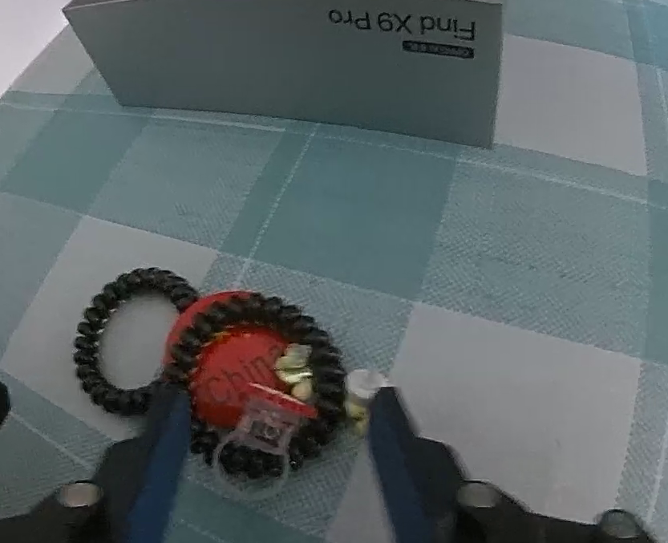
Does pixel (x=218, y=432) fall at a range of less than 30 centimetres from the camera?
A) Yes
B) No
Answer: A)
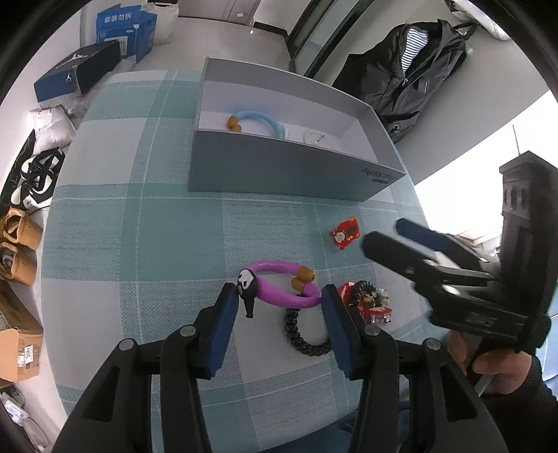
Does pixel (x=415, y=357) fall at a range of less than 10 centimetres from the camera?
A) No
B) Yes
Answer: B)
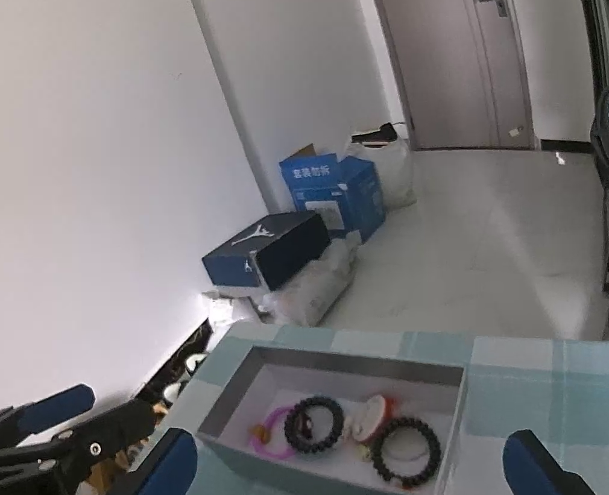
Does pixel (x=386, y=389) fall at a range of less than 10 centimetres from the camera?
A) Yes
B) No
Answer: B)
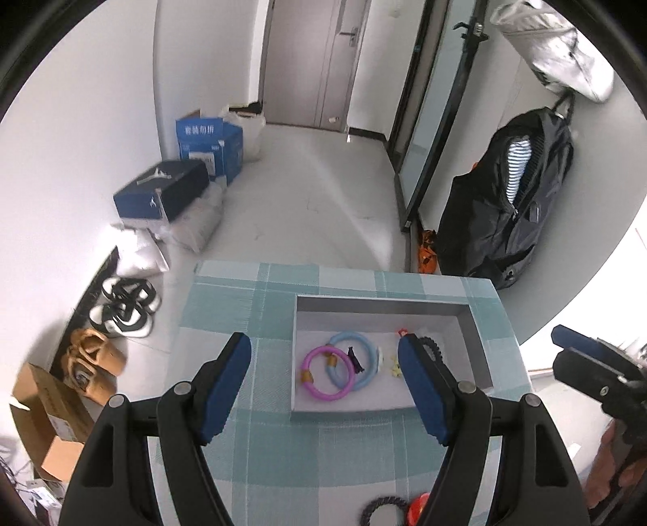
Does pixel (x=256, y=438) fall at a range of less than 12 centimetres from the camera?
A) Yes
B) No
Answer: B)
